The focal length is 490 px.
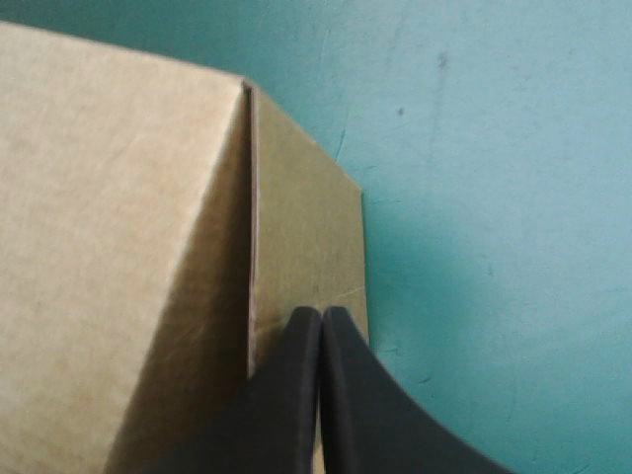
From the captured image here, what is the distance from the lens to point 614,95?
0.875ft

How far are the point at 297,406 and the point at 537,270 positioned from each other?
232 mm

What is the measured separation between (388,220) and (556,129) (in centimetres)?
10.4

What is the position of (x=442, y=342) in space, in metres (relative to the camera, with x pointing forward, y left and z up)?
(0.280, -0.073, -0.073)

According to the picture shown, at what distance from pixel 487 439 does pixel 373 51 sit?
0.231 m

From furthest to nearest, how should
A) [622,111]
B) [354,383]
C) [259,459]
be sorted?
[622,111] > [354,383] > [259,459]

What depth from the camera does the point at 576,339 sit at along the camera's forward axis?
266 millimetres

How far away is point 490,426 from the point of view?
27.3 cm

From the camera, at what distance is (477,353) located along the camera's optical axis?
0.905ft

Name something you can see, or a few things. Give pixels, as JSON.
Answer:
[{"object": "corner panel", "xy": [306, 238]}]

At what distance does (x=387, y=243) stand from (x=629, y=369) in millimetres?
142

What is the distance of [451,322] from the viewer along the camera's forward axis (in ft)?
0.916

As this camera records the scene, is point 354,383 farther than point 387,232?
No

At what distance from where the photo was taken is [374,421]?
7.3cm

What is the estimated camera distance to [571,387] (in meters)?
0.265

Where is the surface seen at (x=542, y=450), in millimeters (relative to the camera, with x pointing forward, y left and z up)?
(267, -123, -128)

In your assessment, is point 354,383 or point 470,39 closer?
point 354,383

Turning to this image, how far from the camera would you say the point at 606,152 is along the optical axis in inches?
10.49
